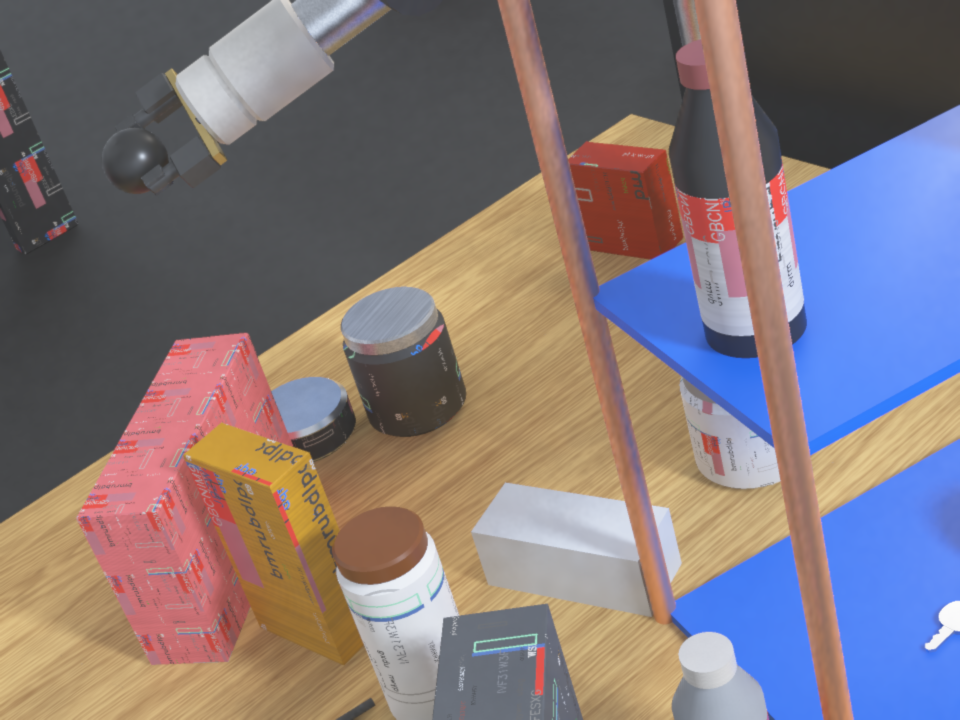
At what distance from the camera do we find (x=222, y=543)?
112.7 centimetres

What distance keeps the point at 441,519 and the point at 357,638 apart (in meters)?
0.138

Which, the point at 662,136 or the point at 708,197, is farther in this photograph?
the point at 662,136

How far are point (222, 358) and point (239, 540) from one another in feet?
0.553

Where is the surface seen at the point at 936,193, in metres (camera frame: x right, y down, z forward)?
(0.268, -0.098, 0.929)

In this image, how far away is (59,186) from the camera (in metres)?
3.229

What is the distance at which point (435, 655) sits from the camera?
1.012 metres

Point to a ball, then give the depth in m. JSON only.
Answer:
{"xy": [132, 158], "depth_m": 1.011}

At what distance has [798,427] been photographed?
2.482ft

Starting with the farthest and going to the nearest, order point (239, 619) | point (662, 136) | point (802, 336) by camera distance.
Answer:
point (662, 136) > point (239, 619) > point (802, 336)

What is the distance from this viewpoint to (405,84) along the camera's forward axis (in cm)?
346.0

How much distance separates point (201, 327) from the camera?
2818mm

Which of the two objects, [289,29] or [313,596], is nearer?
[289,29]

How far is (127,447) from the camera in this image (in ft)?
3.755

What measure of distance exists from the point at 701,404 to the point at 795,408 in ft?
1.265

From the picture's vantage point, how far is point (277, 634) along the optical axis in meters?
1.161

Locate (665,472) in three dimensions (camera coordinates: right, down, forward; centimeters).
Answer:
(14.1, 8.6, 120.6)

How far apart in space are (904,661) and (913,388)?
266 millimetres
